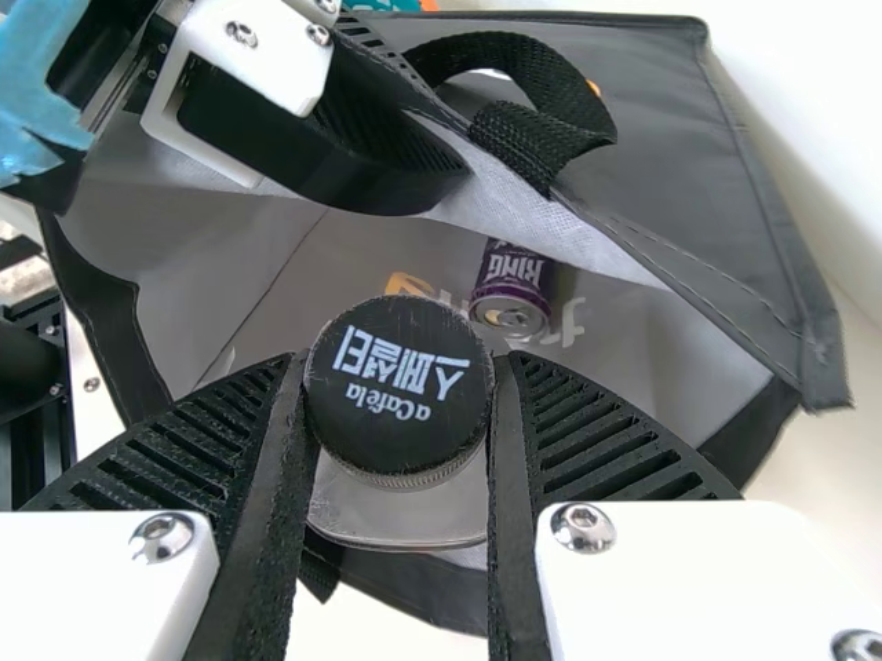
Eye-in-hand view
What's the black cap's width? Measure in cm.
3.6

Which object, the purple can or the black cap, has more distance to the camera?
purple can

